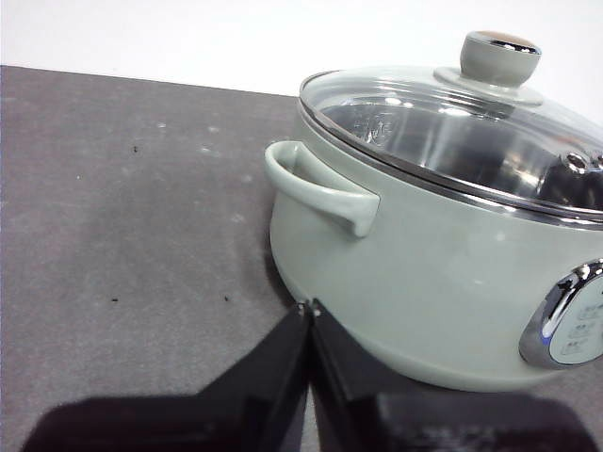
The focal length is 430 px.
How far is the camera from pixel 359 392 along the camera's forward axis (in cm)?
7.9

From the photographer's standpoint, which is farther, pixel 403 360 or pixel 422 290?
pixel 403 360

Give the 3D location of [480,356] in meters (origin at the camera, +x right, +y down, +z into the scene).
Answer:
(0.092, 0.070, 0.231)

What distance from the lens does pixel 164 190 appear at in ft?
1.360

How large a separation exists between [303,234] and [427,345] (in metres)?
0.094

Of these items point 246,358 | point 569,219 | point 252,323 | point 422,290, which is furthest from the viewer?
point 252,323

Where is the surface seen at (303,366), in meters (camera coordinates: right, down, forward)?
(-0.001, 0.036, 0.110)

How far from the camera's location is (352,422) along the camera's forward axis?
6.9cm

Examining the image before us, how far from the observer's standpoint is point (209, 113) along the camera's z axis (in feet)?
2.036

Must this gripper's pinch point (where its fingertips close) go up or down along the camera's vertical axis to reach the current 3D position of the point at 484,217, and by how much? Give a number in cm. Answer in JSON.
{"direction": "up", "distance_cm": 3.1}

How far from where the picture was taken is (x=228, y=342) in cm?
27.5

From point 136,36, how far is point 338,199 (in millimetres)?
599

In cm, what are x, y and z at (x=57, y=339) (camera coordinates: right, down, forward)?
(-14.7, 6.6, 25.2)

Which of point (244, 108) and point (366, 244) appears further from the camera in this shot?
point (244, 108)

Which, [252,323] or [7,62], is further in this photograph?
[7,62]

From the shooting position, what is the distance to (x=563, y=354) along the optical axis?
0.753 ft

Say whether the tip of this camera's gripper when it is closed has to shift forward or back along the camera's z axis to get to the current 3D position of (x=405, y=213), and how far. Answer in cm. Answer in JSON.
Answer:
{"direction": "forward", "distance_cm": 7.5}

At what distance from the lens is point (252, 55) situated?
0.733 meters

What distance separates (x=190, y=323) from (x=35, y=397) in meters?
0.091

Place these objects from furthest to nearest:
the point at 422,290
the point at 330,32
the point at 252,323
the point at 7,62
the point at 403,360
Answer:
the point at 330,32
the point at 7,62
the point at 252,323
the point at 403,360
the point at 422,290

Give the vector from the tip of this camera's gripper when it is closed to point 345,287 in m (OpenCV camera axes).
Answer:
(0.021, 0.008, 0.113)

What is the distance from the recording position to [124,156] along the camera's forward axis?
0.458m

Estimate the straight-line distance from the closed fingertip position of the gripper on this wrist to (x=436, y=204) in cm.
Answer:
9.7

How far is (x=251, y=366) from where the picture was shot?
8.9 centimetres

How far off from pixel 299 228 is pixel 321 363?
171 mm

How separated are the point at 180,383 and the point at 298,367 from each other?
0.550 feet

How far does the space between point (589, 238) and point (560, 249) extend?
0.55 inches
